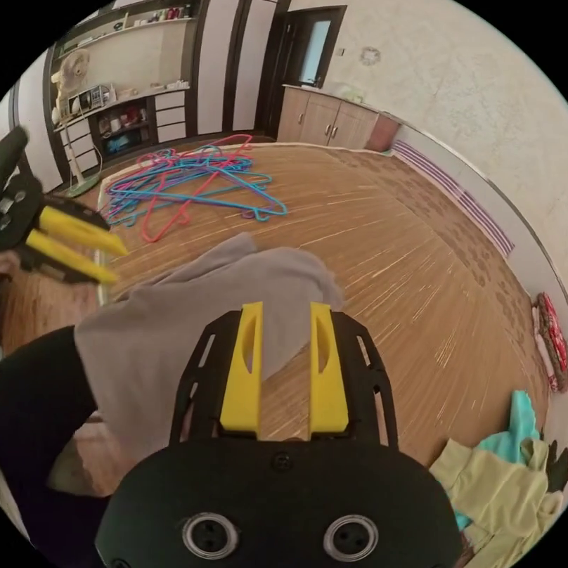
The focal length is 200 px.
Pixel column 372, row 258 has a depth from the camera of 457 millimeters.
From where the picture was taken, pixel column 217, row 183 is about 519 millimeters away.
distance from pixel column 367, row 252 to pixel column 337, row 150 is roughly 942 millimeters
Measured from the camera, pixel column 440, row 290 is 461 millimeters away.
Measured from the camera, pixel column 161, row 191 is 462 millimeters away.
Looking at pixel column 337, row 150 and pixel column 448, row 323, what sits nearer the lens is pixel column 448, row 323.
